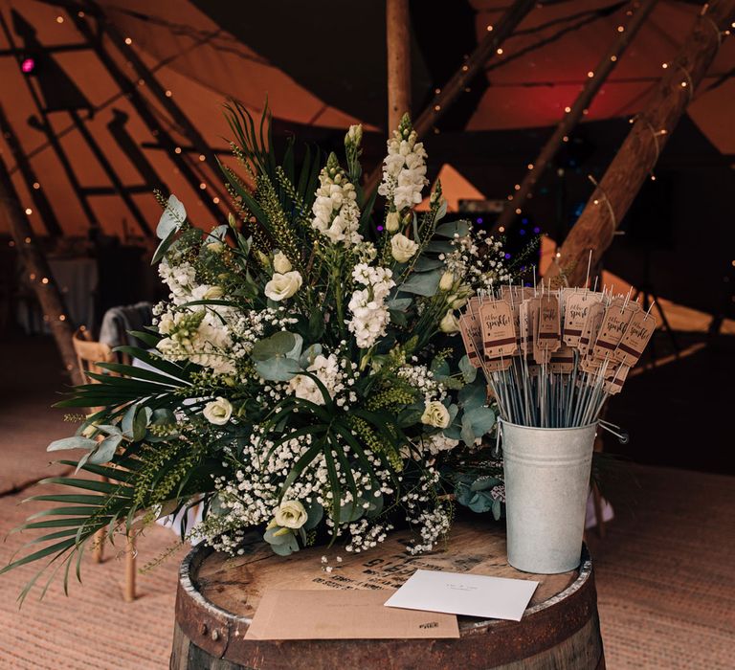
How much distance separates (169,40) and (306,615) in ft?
23.6

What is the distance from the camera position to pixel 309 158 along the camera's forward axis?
1.75 m

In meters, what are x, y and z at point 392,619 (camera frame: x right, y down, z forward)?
(0.04, 0.41, 1.27)

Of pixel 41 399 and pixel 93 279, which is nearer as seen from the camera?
pixel 41 399

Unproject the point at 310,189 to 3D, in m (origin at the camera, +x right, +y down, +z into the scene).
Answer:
(-0.11, -0.28, 1.71)

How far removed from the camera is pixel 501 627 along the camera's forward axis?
4.09 ft

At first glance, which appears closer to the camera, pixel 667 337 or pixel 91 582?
pixel 91 582

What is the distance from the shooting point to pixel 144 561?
351 centimetres

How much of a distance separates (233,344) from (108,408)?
9.8 inches

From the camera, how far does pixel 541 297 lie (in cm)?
140

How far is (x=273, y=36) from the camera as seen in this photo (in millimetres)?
6961

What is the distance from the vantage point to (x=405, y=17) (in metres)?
3.03

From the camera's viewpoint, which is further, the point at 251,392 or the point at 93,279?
the point at 93,279

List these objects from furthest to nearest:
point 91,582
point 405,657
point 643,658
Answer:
point 91,582 > point 643,658 > point 405,657

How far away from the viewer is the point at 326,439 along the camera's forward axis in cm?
138

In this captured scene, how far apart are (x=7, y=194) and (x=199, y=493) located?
12.0ft

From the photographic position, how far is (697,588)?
319cm

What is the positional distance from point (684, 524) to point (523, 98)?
494cm

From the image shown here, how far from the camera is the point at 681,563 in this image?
3436 mm

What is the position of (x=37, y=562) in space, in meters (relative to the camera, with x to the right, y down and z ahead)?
(-1.30, 0.89, 3.49)

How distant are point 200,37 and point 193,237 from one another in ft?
20.9

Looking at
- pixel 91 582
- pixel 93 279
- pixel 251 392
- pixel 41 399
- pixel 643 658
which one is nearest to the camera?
pixel 251 392

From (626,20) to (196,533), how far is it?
5.84 metres
